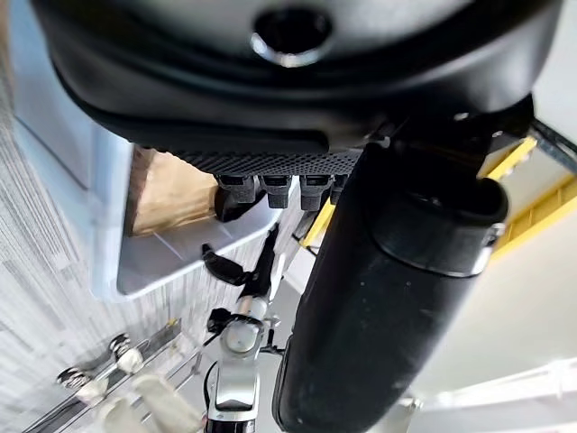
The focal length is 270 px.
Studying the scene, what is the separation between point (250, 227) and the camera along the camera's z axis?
1.985 ft

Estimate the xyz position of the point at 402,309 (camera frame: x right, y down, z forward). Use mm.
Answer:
(28, 23, 76)

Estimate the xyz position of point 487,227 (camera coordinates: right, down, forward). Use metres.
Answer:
(0.042, 0.000, 0.061)

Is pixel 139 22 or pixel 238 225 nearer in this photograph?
pixel 139 22

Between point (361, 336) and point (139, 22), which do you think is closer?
point (139, 22)

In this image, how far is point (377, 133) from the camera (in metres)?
0.063

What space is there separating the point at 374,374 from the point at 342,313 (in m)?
0.024

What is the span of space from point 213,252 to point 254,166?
0.439 m

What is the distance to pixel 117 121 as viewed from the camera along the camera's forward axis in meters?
0.070

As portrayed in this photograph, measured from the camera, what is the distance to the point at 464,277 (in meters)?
0.068

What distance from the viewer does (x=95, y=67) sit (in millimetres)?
58

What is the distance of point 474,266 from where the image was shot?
0.067m

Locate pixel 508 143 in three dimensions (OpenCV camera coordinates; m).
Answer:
(0.046, -0.019, 0.061)

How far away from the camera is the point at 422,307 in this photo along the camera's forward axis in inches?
2.92

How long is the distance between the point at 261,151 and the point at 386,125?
0.033 m

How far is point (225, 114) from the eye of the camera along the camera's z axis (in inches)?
2.53

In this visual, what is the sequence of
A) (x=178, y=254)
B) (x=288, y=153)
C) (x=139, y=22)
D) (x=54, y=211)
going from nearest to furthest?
(x=139, y=22) < (x=288, y=153) < (x=178, y=254) < (x=54, y=211)

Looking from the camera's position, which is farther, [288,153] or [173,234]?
[173,234]

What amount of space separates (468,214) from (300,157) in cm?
4.6

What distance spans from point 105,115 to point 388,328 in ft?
0.312

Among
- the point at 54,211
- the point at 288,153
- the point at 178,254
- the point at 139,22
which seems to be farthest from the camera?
the point at 54,211

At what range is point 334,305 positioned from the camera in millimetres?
81

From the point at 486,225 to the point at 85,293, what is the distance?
3.930 feet
